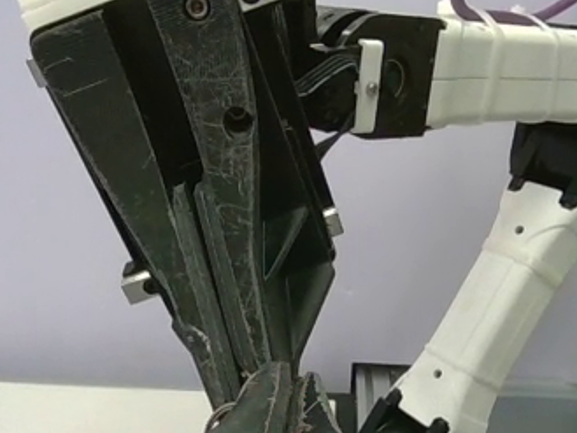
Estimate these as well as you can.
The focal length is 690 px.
Q1. depth check: the spot at <6, 121> vs the spot at <267, 241>, which is farther
A1. The spot at <6, 121>.

Q2. How far is the spot at <267, 241> from the spot at <6, 121>?
A2. 64.1 cm.

Q3. The spot at <400, 288> and the spot at <555, 328>: distance?
A3. 18.5 cm.

Q4. Is the distance from the camera to the spot at <158, 425> greater than the distance to the spot at <186, 376>?
A4. Nope.

Q5. What's the distance between the spot at <186, 376> and the spot at <2, 83>?
A5. 38.9 cm.

Q6. How far away does the spot at <400, 288> sit from the point where this was shot?
A6. 79.4 cm.

Q7. In this picture, how far from the camera is the spot at <2, 83>?
A7. 74.9 cm.

